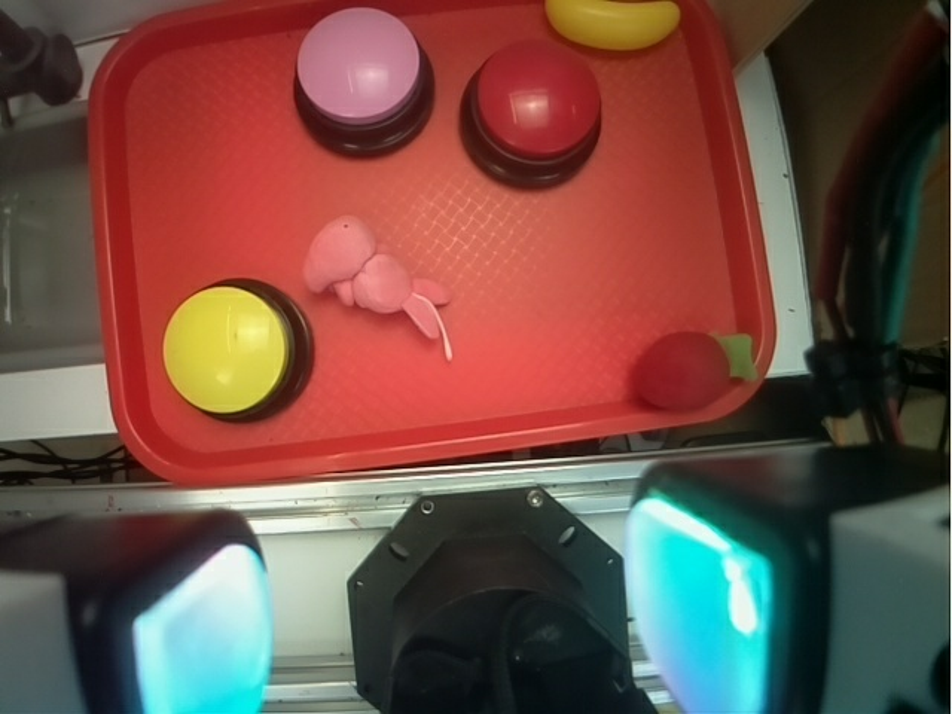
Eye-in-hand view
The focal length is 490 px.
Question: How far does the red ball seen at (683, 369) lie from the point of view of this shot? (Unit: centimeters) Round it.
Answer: Roughly 27 centimeters.

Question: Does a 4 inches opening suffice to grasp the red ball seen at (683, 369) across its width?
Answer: Yep.

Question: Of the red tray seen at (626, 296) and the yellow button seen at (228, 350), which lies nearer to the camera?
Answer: The yellow button.

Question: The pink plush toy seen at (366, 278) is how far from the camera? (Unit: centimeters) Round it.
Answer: Roughly 27 centimeters.

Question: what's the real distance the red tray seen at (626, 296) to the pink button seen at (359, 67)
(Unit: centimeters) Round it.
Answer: Roughly 21 centimeters.

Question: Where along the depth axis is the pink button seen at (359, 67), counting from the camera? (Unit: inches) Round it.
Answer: Roughly 11 inches.

